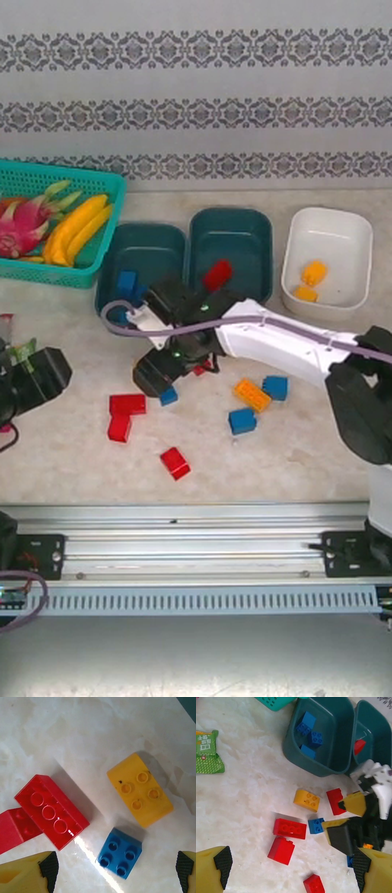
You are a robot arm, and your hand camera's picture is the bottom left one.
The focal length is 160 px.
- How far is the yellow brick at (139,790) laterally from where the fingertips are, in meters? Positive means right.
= +0.018
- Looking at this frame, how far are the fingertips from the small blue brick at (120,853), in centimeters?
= 4.7
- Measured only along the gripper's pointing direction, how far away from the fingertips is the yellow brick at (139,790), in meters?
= 0.054
